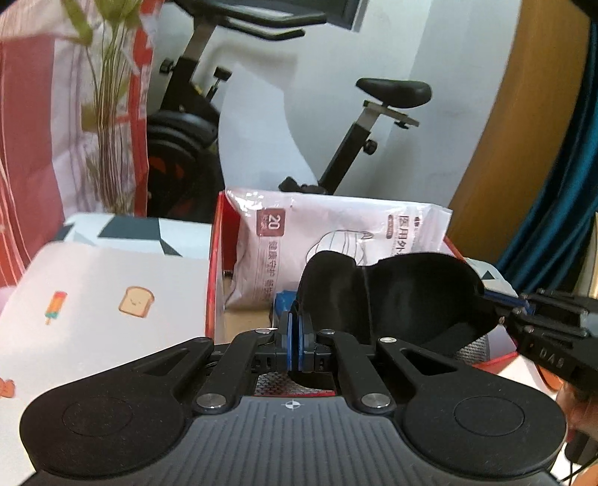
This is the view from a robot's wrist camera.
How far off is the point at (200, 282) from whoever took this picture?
Approximately 345 mm

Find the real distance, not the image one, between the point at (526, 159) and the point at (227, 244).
Approximately 812 mm

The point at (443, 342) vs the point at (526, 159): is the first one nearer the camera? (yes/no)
Yes

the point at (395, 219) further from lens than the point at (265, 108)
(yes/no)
No

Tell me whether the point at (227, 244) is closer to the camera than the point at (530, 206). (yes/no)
Yes

